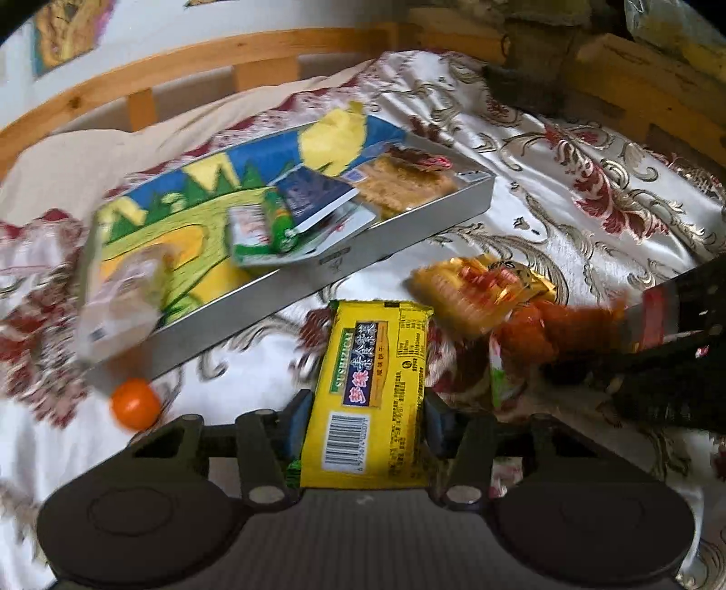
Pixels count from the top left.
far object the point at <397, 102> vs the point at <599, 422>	The point at <397, 102>.
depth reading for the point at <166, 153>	35.4 centimetres.
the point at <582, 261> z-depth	23.1 centimetres.
